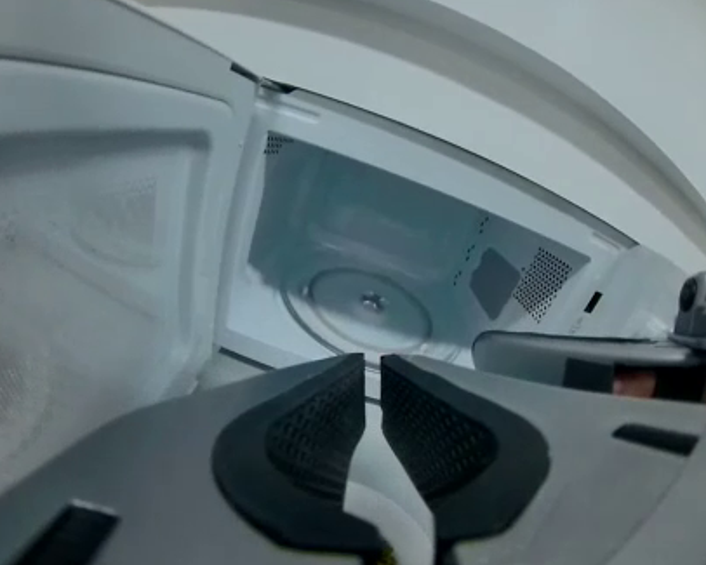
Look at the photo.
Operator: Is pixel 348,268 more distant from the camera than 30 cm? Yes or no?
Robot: yes
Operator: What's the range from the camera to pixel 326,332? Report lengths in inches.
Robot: 10.9 in
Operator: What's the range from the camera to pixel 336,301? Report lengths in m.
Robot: 0.338 m
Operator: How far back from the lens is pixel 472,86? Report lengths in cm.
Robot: 12.6 cm
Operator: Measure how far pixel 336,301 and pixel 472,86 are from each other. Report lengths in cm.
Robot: 27.6 cm
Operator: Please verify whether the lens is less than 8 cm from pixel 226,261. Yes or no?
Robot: no
